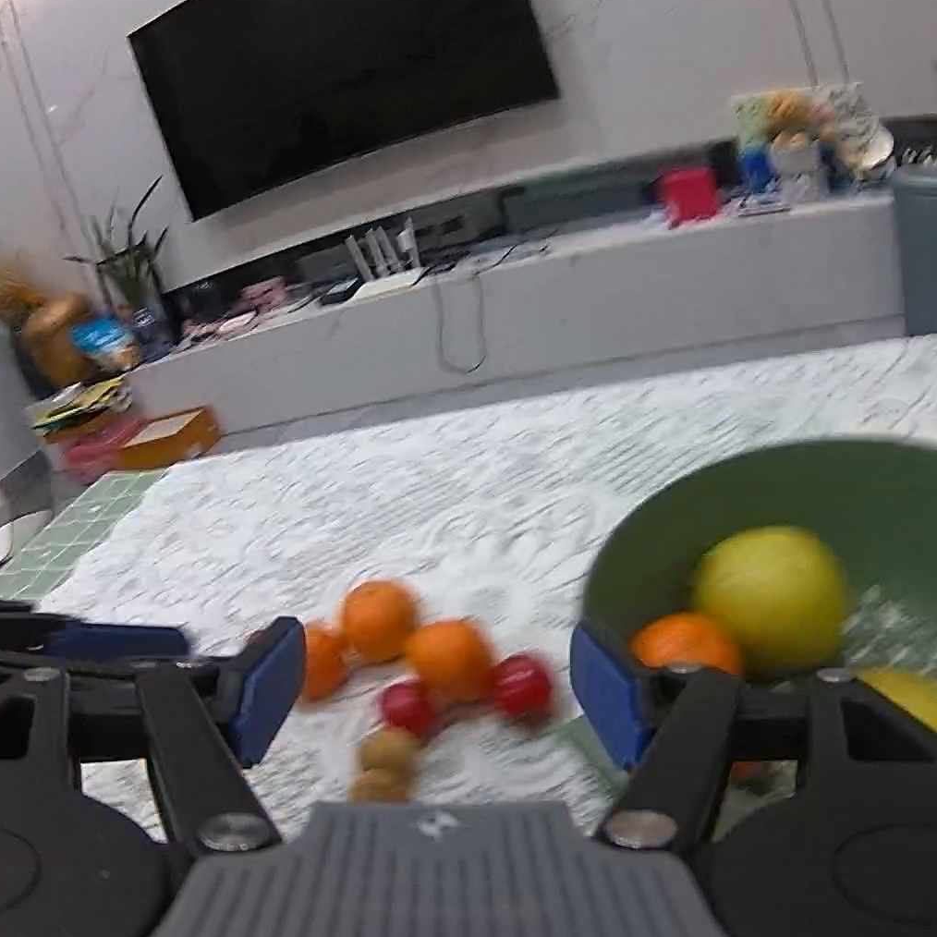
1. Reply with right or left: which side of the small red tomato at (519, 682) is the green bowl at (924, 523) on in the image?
right
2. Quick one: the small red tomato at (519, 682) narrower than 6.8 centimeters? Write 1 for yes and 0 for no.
1
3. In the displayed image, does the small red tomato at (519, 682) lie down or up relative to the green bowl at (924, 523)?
down
